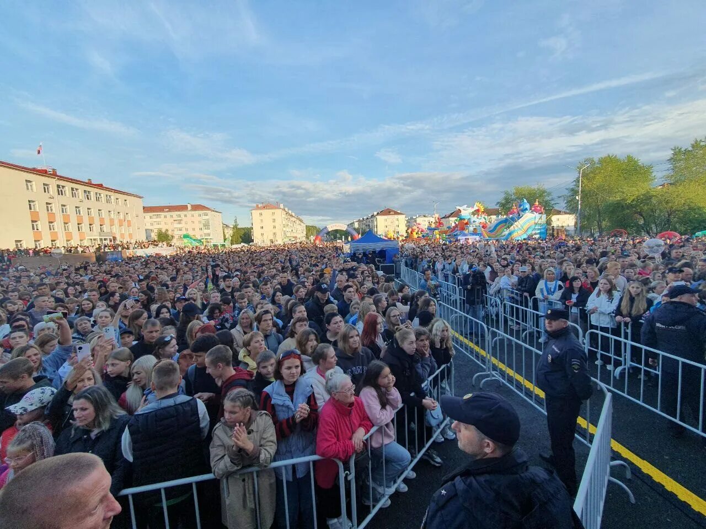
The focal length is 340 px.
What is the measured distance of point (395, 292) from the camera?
25.0 feet

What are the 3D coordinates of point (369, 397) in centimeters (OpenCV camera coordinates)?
(15, 125, 325)

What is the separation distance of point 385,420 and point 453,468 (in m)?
1.45

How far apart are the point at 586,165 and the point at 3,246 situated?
83785 mm

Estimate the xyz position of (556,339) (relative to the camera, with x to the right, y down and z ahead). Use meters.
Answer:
(2.11, 0.78, 3.58)

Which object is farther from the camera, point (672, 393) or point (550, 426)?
point (672, 393)

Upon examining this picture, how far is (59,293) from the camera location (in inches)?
370

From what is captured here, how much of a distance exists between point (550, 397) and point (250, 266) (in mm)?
15242

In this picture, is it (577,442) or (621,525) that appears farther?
(577,442)

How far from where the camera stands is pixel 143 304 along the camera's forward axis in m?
8.36

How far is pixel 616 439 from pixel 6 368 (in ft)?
21.3

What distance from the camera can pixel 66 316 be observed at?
7207 mm

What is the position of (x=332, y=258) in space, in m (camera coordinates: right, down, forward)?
(-1.23, -0.35, 21.05)

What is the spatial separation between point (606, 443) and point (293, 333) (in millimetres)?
3765

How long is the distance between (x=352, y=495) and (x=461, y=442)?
154 cm

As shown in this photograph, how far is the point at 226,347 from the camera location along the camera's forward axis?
10.9 ft

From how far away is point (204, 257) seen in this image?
1298 inches

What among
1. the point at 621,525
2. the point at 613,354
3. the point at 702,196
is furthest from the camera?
the point at 702,196

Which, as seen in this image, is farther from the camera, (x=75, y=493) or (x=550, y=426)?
(x=550, y=426)

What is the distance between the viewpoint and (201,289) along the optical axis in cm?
1004

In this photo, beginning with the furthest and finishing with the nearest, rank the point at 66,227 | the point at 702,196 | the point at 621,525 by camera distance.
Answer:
the point at 66,227 → the point at 702,196 → the point at 621,525

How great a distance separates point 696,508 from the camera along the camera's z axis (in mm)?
3125

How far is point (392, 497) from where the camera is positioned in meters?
3.58
